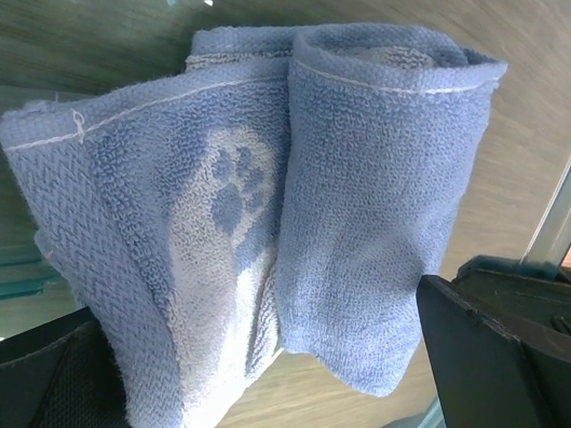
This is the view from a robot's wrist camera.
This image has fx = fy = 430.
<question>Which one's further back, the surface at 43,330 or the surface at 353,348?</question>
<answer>surface at 353,348</answer>
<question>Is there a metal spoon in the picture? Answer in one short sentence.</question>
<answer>No, there is no metal spoon in view.</answer>
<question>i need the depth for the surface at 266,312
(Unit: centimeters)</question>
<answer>14.9</answer>
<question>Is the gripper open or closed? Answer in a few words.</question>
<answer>Open, fingers wide apart</answer>
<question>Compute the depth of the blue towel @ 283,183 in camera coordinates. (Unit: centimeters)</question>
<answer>14.0</answer>
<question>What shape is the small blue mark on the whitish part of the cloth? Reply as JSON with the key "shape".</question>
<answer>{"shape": "paw print"}</answer>
